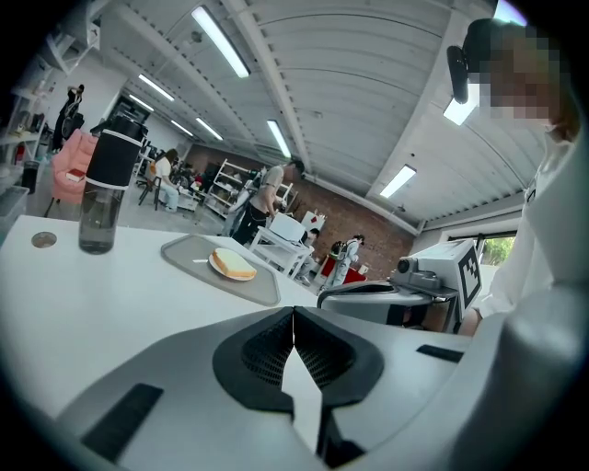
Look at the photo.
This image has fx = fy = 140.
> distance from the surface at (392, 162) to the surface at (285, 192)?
2.74 m
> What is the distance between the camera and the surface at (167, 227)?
1.81 m
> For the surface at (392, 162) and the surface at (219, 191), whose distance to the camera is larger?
The surface at (219, 191)
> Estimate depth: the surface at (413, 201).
2.68 m
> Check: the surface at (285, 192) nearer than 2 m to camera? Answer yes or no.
No
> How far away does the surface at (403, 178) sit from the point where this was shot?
1.81 m
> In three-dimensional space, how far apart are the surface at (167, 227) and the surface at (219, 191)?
3.15 m
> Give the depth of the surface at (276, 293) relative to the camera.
0.44 m
